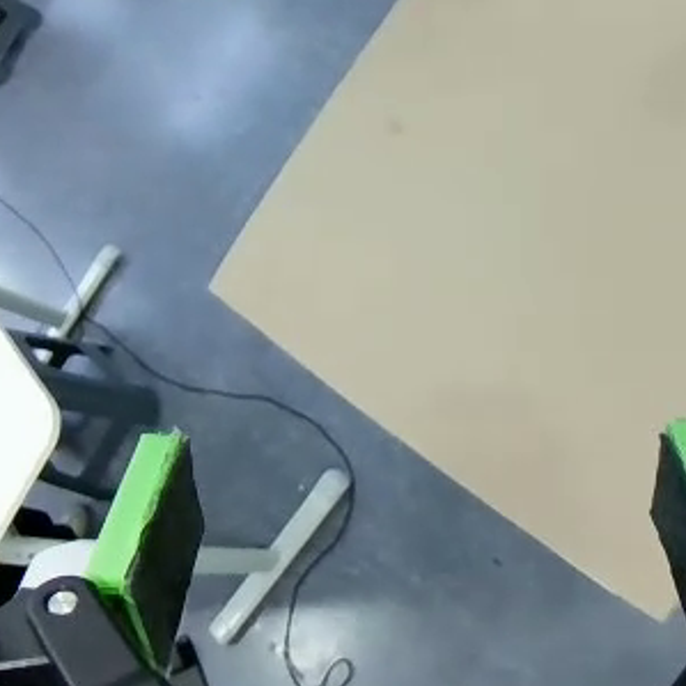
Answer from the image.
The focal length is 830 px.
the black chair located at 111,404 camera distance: 188.7 cm
